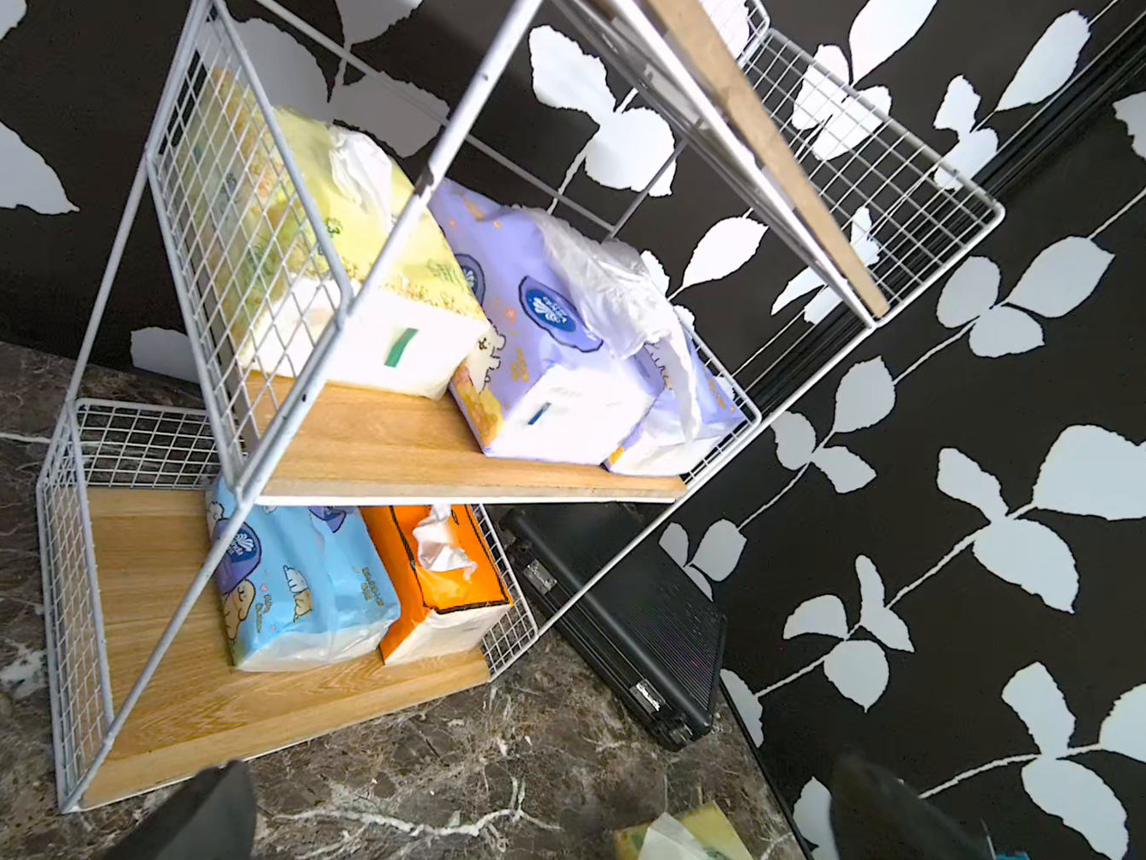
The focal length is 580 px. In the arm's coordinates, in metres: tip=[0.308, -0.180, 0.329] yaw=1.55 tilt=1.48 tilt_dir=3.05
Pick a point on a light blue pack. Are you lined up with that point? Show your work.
Light blue pack: pixel (302, 579)
Spot straight below the gripper: below the picture
Error right in the picture ≈ -0.022 m
Error up in the picture ≈ 0.236 m
Picture right, in the arm's axes = (cos(yaw), sin(yaw)) = (cos(1.55), sin(1.55)) = (0.021, 1.000)
Picture up, in the arm's axes = (-sin(yaw), cos(yaw)) = (-1.000, 0.021)
Move = error right × picture right + error up × picture up = -0.022 × (0.021, 1.000) + 0.236 × (-1.000, 0.021) = (-0.236, -0.017) m
Goal = tip + move = (0.308, -0.180) + (-0.236, -0.017) = (0.072, -0.197) m
Distance to move = √((-0.236)² + (-0.017)²) = 0.237 m
Lined up (within 0.02 m)? 0.237 ≥ 0.02, so no
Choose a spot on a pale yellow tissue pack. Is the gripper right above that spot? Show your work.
Pale yellow tissue pack: pixel (416, 329)
Spot straight below the gripper: below the picture
Error right in the picture ≈ -0.049 m
Error up in the picture ≈ 0.171 m
Picture right, in the arm's axes = (cos(yaw), sin(yaw)) = (cos(1.55), sin(1.55)) = (0.021, 1.000)
Picture up, in the arm's axes = (-sin(yaw), cos(yaw)) = (-1.000, 0.021)
Move = error right × picture right + error up × picture up = -0.049 × (0.021, 1.000) + 0.171 × (-1.000, 0.021) = (-0.172, -0.045) m
Goal = tip + move = (0.308, -0.180) + (-0.172, -0.045) = (0.136, -0.225) m
Distance to move = √((-0.172)² + (-0.045)²) = 0.178 m
Lined up (within 0.02 m)? 0.178 ≥ 0.02, so no
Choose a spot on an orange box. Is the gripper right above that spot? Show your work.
Orange box: pixel (450, 604)
Spot straight below the gripper: below the picture
Error right in the picture ≈ 0.081 m
Error up in the picture ≈ 0.261 m
Picture right, in the arm's axes = (cos(yaw), sin(yaw)) = (cos(1.55), sin(1.55)) = (0.021, 1.000)
Picture up, in the arm's axes = (-sin(yaw), cos(yaw)) = (-1.000, 0.021)
Move = error right × picture right + error up × picture up = 0.081 × (0.021, 1.000) + 0.261 × (-1.000, 0.021) = (-0.259, 0.086) m
Goal = tip + move = (0.308, -0.180) + (-0.259, 0.086) = (0.049, -0.094) m
Distance to move = √((-0.259)² + 0.086²) = 0.273 m
Lined up (within 0.02 m)? 0.273 ≥ 0.02, so no
